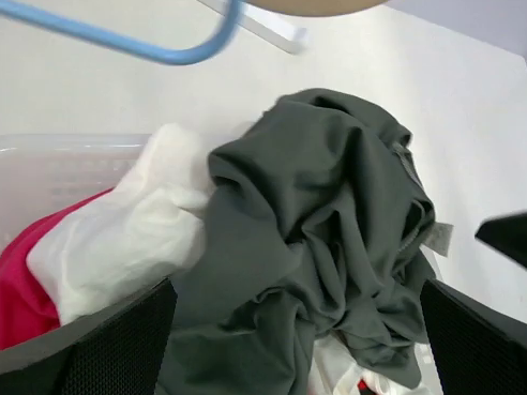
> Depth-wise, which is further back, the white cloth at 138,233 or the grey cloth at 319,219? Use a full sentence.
Comparing how far the white cloth at 138,233 and the grey cloth at 319,219 are from the camera, the farther is the grey cloth.
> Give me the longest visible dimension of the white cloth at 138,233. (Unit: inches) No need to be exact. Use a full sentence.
Based on the photo, the length of the white cloth at 138,233 is estimated at 5 inches.
